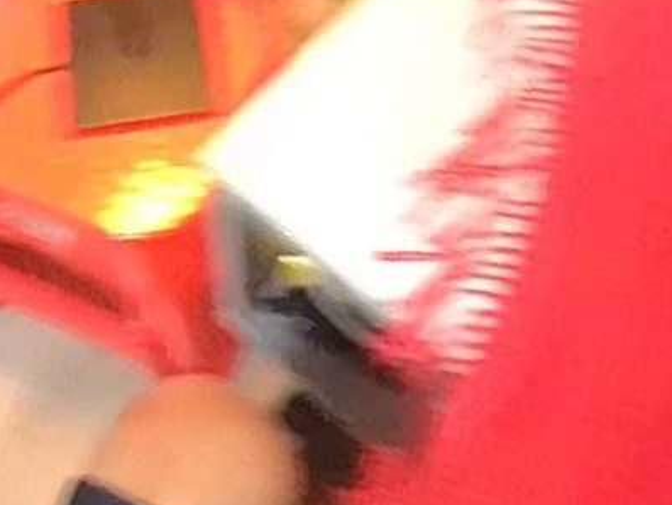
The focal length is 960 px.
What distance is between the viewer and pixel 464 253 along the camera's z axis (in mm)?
536

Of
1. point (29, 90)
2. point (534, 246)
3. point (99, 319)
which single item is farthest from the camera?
point (99, 319)

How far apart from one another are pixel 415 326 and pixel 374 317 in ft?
0.069

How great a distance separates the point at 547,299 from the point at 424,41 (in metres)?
0.167

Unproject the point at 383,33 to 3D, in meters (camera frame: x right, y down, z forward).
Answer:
(0.029, -0.133, 0.579)

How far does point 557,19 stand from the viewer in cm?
58.9

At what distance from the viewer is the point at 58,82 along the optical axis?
75.2 centimetres

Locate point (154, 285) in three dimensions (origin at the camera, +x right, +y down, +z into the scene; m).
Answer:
(-0.157, 0.029, 0.830)

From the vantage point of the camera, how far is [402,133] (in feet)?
1.834

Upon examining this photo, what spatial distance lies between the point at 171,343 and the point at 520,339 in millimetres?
437

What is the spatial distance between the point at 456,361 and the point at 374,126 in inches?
5.48

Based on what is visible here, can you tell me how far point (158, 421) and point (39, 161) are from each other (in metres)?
0.355

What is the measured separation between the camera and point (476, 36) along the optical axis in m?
0.583

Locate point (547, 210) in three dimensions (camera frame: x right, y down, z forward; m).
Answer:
(0.112, -0.025, 0.546)

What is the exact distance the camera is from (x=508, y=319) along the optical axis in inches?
20.58

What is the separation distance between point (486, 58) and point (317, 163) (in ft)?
0.400

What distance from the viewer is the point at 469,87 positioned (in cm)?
57.0

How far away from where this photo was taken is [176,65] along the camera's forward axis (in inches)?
30.39

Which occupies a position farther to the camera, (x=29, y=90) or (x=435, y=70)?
(x=29, y=90)

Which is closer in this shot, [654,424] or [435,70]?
[654,424]

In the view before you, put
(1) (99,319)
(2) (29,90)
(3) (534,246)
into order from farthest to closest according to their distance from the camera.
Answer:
(1) (99,319)
(2) (29,90)
(3) (534,246)

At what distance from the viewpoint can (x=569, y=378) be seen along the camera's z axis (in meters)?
0.508

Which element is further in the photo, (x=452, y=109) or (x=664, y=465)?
(x=452, y=109)
